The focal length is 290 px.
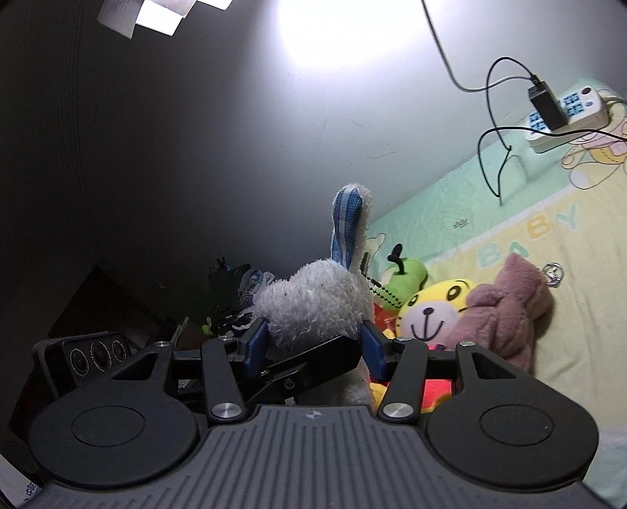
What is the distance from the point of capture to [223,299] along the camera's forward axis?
0.958 meters

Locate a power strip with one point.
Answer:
(571, 112)

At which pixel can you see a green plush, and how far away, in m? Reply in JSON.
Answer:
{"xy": [408, 274], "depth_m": 0.413}

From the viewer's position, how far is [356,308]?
13.9cm

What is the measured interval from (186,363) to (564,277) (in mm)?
342

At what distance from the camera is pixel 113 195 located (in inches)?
48.16

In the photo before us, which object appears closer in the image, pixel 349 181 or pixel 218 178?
pixel 349 181

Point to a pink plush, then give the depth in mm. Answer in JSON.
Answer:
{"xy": [506, 313], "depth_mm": 214}

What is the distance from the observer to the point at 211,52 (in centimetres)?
56.4

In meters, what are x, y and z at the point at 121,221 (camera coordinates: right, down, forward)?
(-1.094, -0.188, 1.377)

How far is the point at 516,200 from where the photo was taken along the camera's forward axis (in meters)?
0.366

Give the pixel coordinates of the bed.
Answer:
[568,313]

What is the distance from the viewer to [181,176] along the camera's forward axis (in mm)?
938

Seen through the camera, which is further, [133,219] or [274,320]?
[133,219]

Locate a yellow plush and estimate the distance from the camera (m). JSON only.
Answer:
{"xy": [435, 313], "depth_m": 0.282}

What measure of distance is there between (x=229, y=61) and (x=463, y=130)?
56.1 cm

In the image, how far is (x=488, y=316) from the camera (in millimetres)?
212

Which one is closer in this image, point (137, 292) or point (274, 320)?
point (274, 320)

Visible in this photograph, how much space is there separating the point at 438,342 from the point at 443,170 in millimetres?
478

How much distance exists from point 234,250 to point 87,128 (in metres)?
0.921

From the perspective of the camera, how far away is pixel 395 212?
715 mm

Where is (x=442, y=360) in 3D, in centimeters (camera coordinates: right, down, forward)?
(4.1, 3.4, 8.4)
